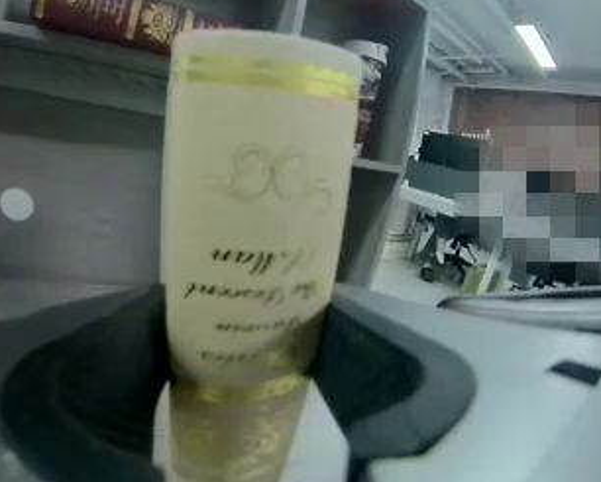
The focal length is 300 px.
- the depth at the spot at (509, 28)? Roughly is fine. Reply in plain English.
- I'd estimate 263 centimetres.
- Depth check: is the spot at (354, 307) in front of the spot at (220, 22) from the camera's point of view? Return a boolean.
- true
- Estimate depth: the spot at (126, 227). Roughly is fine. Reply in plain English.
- 40 centimetres or so.
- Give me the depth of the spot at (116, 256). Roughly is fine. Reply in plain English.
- About 41 centimetres.
